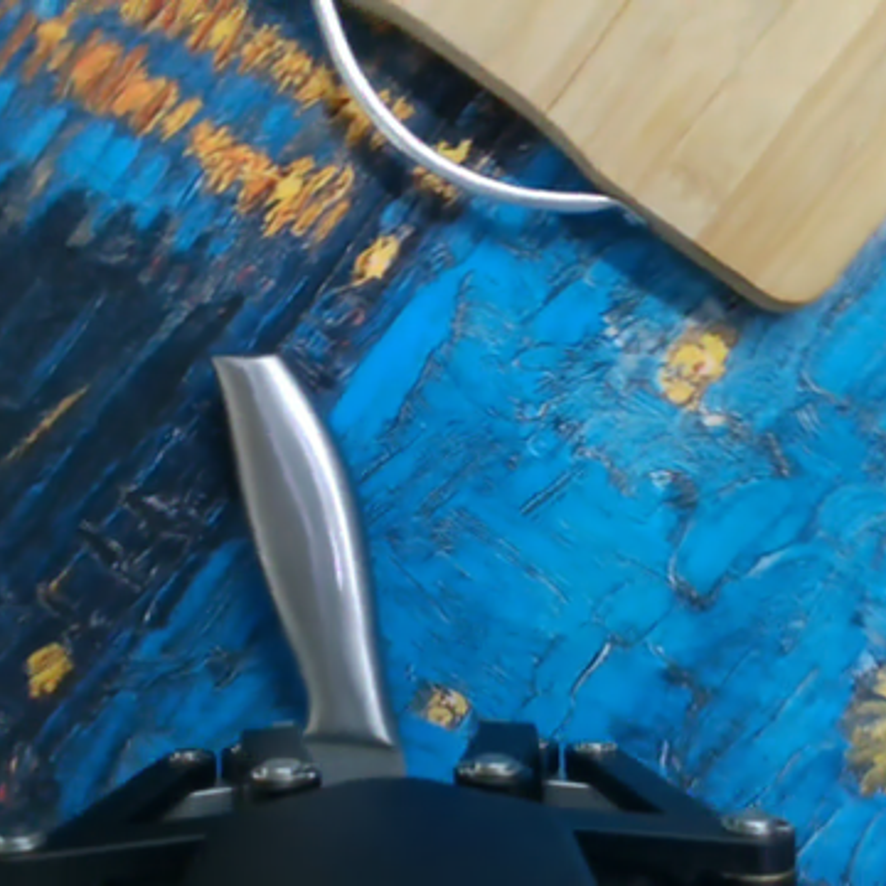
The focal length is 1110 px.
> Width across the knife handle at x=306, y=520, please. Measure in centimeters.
~2.9 centimeters
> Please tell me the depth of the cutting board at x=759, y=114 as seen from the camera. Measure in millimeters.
~312 millimeters
